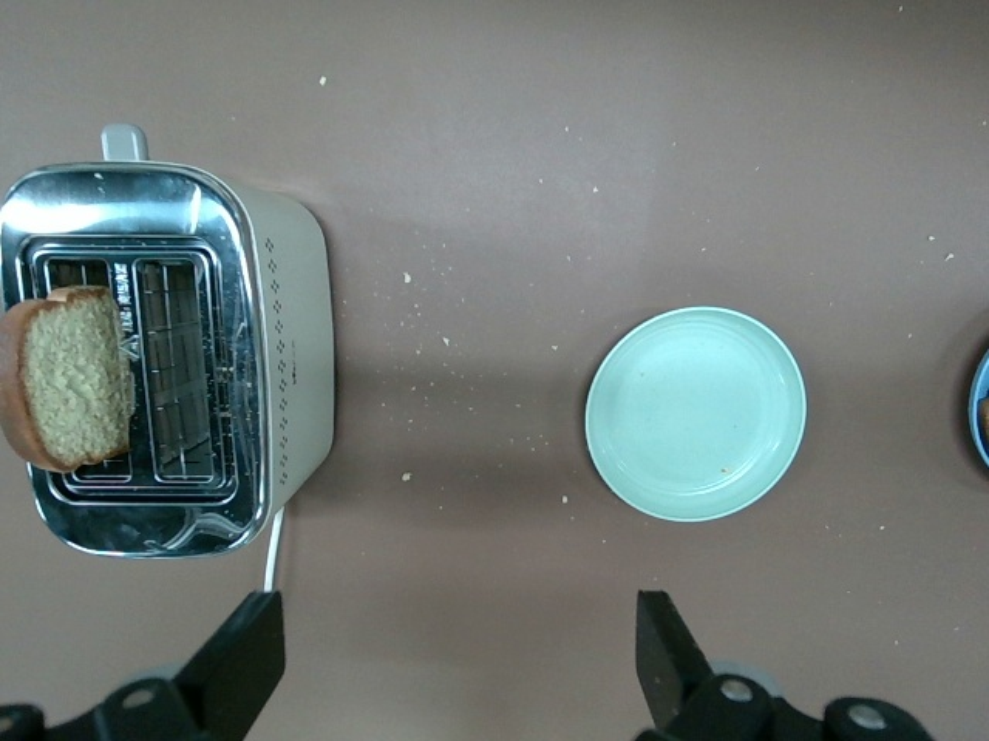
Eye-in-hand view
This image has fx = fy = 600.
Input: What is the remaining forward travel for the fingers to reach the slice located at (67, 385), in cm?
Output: Close to 18.3 cm.
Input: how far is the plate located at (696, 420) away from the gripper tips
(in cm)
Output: Around 43.1 cm to the plate located at (696, 420).
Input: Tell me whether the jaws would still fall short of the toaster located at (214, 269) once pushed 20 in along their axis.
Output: no
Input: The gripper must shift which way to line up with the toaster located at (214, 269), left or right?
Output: Left!
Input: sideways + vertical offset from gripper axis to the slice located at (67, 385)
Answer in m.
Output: Go 0.240 m to the left and 0.042 m up.
